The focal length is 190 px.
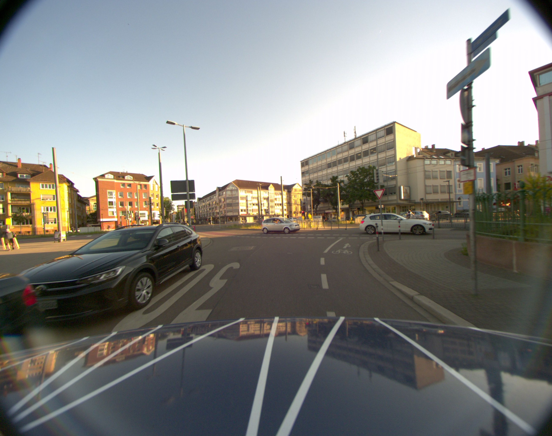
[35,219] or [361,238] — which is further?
[35,219]

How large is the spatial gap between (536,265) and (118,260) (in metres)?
7.77

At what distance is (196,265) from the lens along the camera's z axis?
5.99 metres

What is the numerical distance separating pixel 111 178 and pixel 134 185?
6.50 meters

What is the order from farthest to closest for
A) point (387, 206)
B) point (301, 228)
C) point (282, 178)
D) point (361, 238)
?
point (387, 206) → point (282, 178) → point (301, 228) → point (361, 238)

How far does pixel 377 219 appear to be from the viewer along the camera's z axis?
1419 cm

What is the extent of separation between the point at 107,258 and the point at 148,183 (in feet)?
264

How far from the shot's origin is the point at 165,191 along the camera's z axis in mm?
33360

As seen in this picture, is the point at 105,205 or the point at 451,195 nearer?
the point at 451,195

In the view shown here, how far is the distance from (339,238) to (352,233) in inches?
123

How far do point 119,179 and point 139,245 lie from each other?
3086 inches

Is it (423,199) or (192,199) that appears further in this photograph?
(423,199)

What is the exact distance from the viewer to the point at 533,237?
427 cm

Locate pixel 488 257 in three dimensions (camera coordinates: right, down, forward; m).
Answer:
(4.90, 0.87, 4.49)

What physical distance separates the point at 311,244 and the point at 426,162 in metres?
51.8

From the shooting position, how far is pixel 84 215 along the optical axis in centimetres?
7961

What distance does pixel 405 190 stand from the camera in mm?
39375

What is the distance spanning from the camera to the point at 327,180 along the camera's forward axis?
54.2 m

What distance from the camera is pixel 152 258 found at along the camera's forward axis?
13.0ft

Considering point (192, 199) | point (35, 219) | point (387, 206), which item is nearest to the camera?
point (192, 199)

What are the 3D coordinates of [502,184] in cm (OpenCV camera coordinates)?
(5711, -902, 4919)

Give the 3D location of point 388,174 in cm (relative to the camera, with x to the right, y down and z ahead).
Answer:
(2328, -944, 4031)

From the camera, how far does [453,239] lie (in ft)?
33.6
